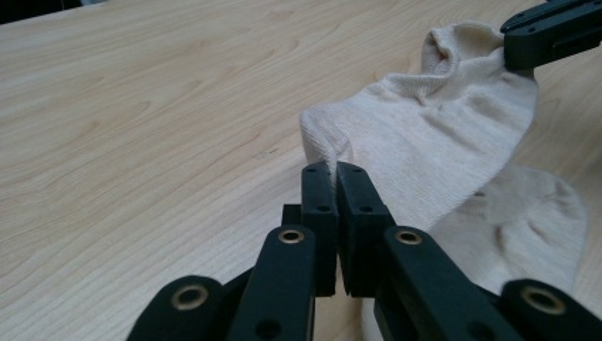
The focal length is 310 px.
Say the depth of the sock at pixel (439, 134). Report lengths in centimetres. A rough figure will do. Approximately 15cm.
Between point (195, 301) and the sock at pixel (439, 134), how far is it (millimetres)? Roughly 135mm.
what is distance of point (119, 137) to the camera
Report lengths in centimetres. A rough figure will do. Looks like 24cm.
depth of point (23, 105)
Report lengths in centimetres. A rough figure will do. Roughly 26cm from the viewpoint.
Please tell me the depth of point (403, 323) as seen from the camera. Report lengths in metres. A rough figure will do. I'd estimate 0.06m.
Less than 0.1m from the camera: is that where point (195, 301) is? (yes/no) Yes
